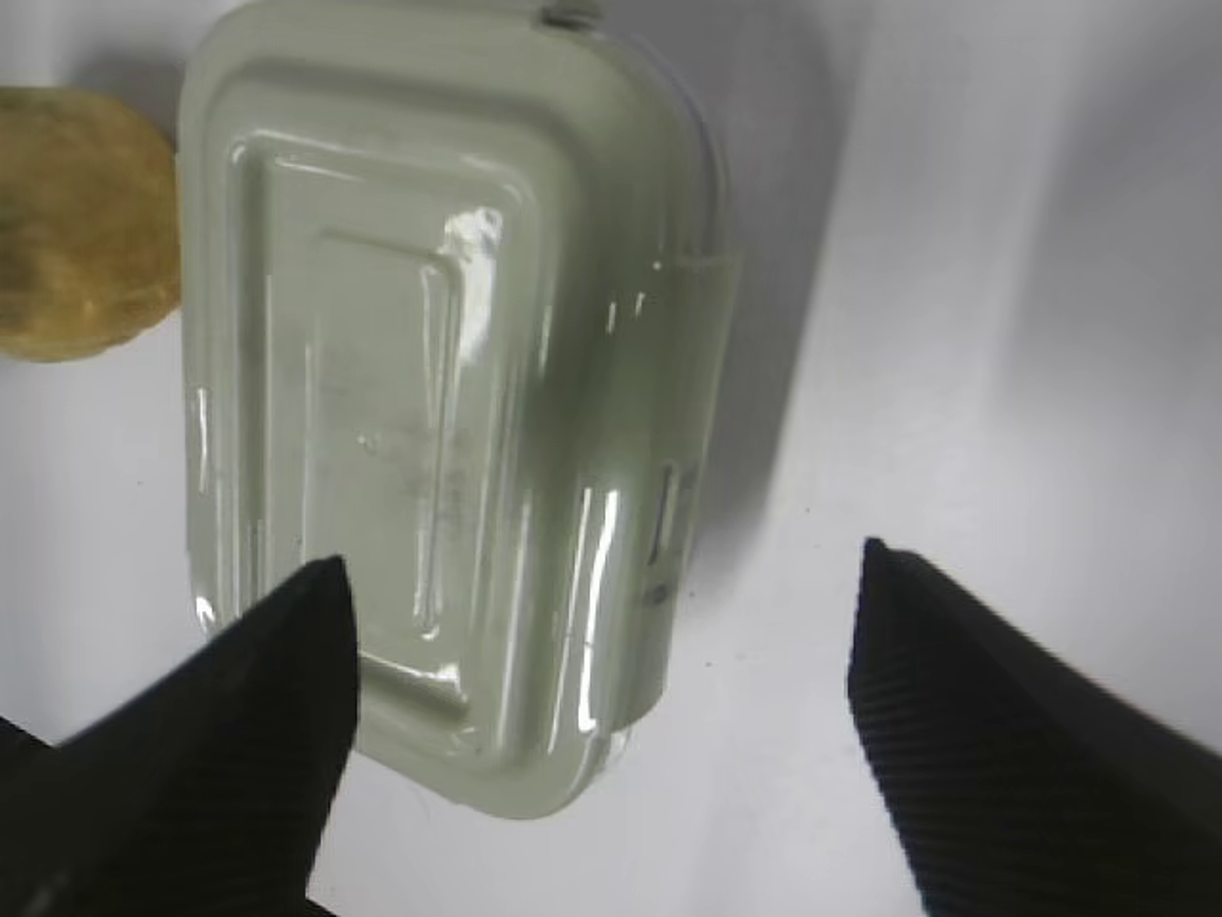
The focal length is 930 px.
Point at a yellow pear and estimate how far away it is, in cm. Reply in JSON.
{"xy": [86, 167], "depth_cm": 22.2}
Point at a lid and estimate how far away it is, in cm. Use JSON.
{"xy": [455, 287], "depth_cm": 15.2}
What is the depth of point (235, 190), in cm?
16.6
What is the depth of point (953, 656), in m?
0.092
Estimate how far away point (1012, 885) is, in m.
0.081
